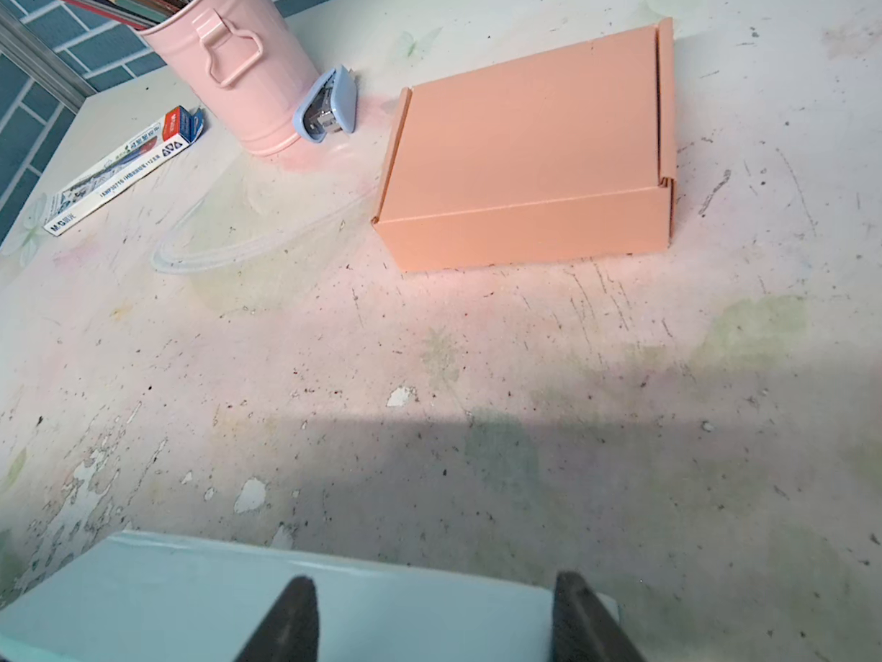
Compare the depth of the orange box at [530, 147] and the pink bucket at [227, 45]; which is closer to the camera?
the orange box
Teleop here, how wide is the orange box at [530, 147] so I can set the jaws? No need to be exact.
150 millimetres
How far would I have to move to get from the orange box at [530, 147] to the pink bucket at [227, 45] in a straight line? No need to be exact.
243 millimetres
